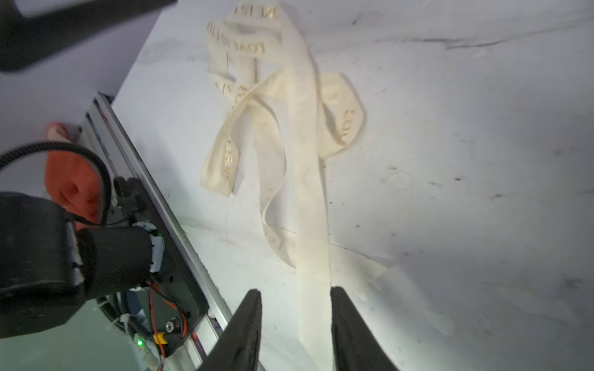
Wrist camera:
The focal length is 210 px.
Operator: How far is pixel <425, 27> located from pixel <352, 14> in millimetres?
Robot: I get 61mm.
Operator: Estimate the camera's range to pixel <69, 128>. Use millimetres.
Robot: That's 374mm.
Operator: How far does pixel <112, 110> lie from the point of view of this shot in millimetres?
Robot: The camera is 340mm from pixel <112, 110>.
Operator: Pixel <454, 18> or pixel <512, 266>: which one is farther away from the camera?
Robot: Pixel <454, 18> is further.
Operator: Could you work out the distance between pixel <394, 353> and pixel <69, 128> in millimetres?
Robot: About 559mm, straight-line.
